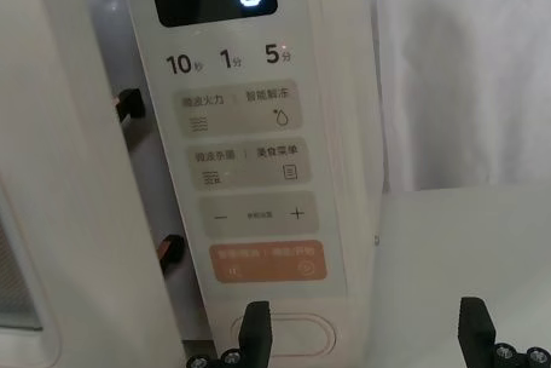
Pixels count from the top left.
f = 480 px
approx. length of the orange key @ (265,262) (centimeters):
5.7
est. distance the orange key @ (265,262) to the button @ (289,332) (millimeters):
44
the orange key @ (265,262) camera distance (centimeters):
23.8
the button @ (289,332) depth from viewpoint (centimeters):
25.2
